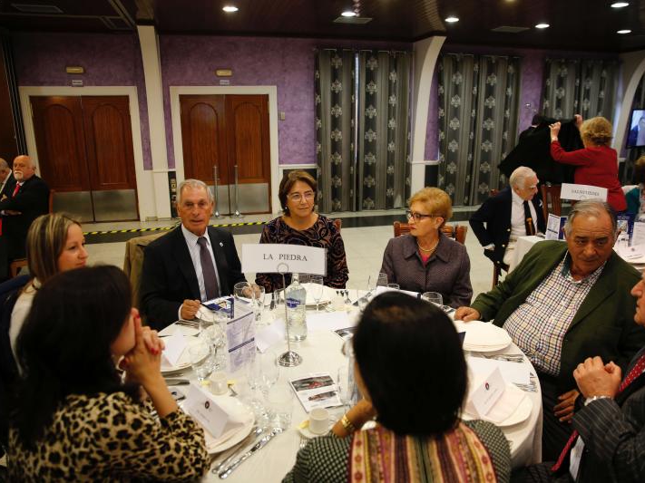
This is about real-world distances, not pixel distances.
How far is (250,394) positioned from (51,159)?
7643 mm

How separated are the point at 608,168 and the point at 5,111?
8.10m

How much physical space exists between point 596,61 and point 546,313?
9.11m

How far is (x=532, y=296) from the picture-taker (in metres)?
2.34

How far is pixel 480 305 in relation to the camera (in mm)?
2502

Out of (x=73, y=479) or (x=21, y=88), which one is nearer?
(x=73, y=479)

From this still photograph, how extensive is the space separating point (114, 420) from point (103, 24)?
278 inches

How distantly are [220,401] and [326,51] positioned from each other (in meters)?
7.57

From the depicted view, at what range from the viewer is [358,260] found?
5.90 m

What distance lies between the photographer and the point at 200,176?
8107 mm

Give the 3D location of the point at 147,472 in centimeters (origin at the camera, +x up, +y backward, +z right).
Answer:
(-58, -115, -44)

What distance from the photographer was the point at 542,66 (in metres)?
9.04

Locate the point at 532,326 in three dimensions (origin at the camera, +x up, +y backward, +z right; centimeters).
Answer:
(-42, -223, 104)

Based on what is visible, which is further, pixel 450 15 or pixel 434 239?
pixel 450 15

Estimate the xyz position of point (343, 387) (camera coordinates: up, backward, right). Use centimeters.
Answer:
(-54, -167, 8)

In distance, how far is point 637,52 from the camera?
29.2 feet

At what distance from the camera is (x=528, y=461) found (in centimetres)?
157

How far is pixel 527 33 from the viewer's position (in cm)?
753

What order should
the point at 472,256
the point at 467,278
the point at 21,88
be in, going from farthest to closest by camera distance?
the point at 21,88 > the point at 472,256 > the point at 467,278

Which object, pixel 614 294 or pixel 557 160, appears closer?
pixel 614 294

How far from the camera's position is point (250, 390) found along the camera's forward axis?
5.24 ft

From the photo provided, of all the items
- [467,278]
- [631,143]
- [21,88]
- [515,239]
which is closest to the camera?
[467,278]

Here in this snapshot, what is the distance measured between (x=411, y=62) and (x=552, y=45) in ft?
9.25
